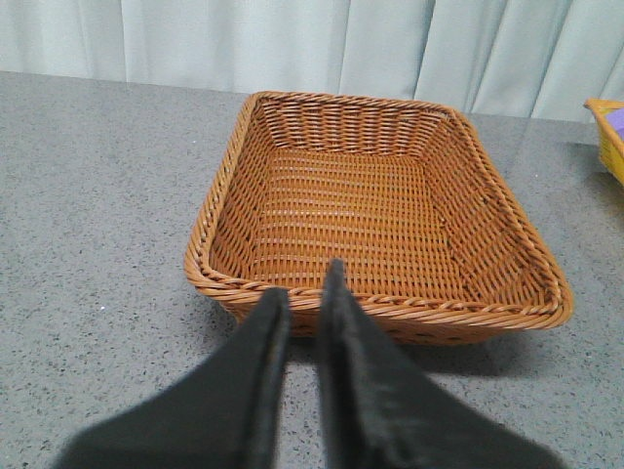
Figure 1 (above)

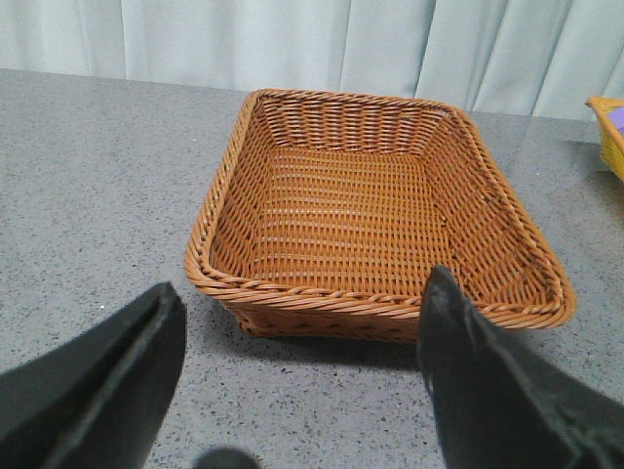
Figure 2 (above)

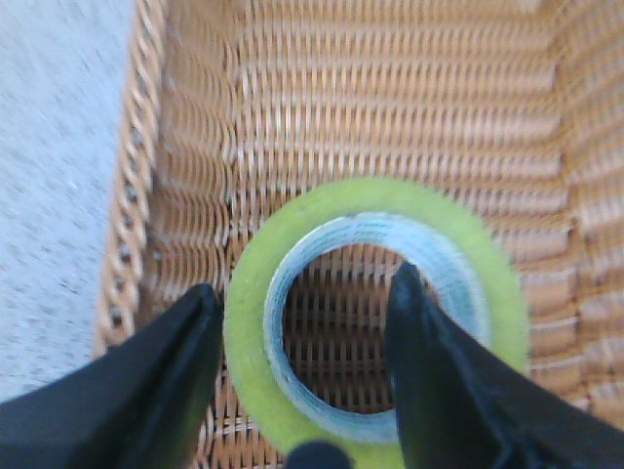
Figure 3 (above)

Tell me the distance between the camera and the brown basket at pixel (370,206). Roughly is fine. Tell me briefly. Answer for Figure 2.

Depth: 46 cm.

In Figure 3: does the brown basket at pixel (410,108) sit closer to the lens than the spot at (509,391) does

No

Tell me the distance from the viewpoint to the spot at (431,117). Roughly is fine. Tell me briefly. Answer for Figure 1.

Looks like 54 cm.

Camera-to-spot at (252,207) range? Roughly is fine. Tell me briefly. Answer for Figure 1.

42 cm or so.

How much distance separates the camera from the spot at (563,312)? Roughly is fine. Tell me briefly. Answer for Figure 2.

Close to 28 cm.

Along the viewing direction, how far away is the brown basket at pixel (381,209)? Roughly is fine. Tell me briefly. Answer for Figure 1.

46 cm, roughly.

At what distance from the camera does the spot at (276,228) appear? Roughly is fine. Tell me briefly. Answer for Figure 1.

42 cm, roughly.

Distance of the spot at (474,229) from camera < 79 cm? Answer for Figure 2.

Yes

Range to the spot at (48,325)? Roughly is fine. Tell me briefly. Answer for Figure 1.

Close to 32 cm.

